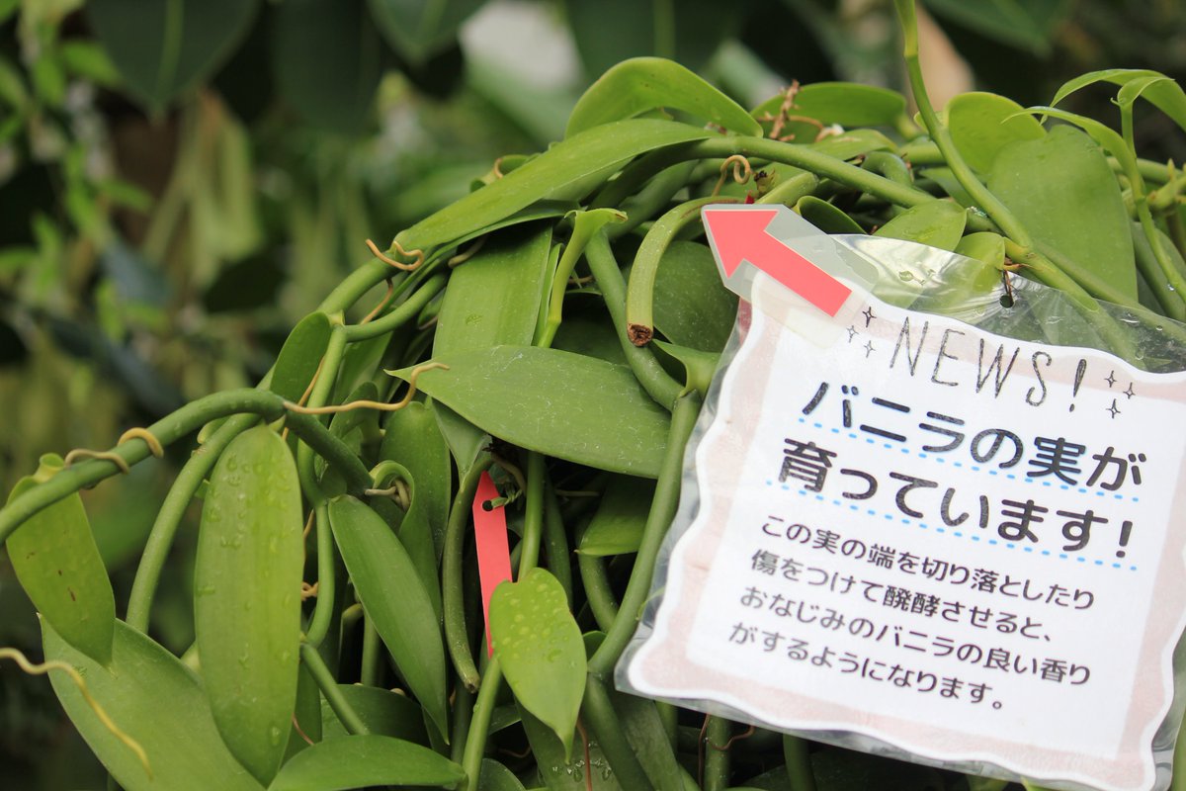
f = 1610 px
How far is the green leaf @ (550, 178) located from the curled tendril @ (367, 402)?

About 120 millimetres.

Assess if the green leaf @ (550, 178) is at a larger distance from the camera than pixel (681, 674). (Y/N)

Y.

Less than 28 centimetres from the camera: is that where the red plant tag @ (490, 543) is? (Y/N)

N.

